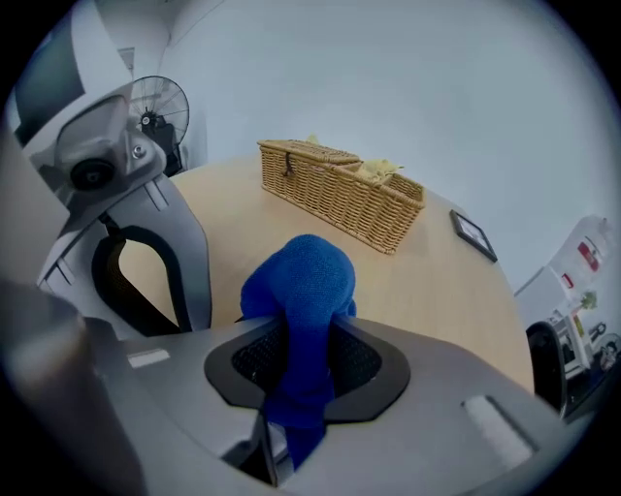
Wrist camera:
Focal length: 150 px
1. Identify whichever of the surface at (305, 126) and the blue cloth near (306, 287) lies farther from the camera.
surface at (305, 126)
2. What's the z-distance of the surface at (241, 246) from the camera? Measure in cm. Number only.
18.2
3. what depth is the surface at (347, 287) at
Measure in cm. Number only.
10.2
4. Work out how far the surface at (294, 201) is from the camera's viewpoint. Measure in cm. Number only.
26.8
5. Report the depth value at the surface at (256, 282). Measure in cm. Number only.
11.1
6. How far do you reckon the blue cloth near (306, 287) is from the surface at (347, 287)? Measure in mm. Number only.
31
